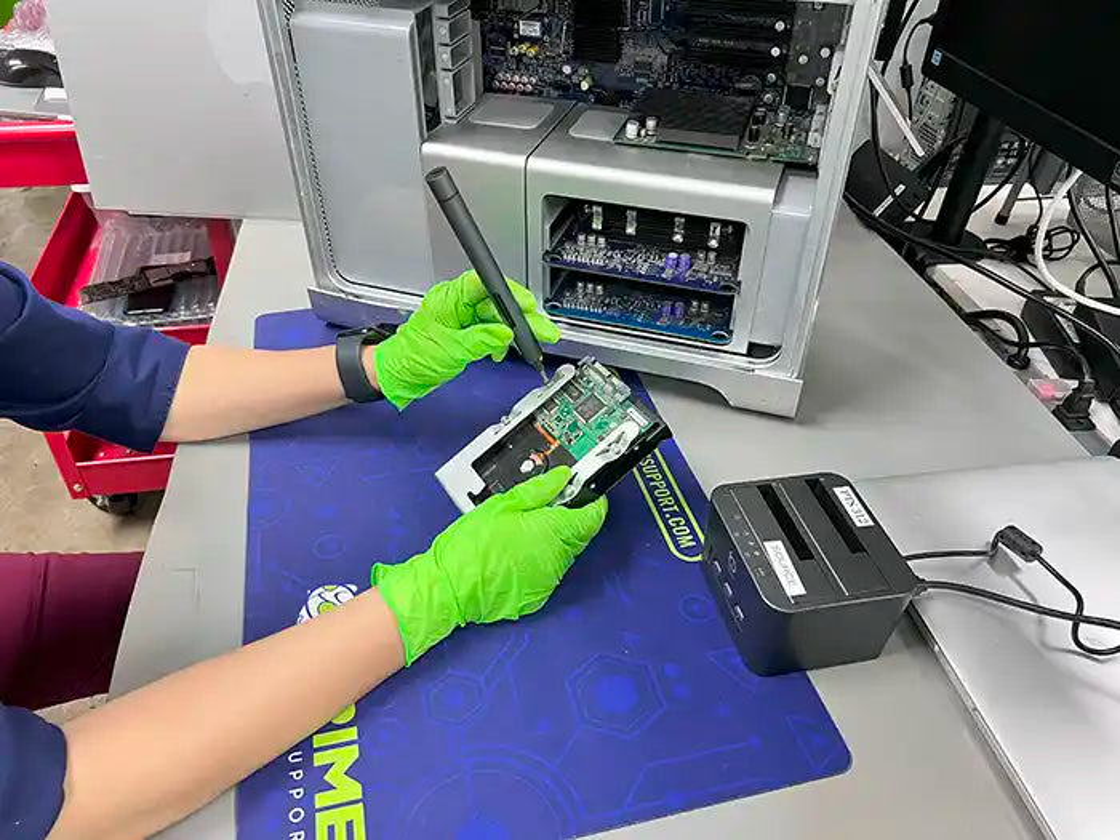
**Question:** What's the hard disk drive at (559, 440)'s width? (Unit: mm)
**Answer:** ~86 millimeters

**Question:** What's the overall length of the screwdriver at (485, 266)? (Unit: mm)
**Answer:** ~165 millimeters

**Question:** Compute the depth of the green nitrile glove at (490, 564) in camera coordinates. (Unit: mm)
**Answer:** ~744 millimeters

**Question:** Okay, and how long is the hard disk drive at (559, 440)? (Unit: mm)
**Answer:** ~153 millimeters

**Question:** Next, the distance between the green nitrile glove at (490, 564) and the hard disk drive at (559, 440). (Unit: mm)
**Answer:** ~122 millimeters

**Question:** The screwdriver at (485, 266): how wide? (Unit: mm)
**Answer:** ~16 millimeters

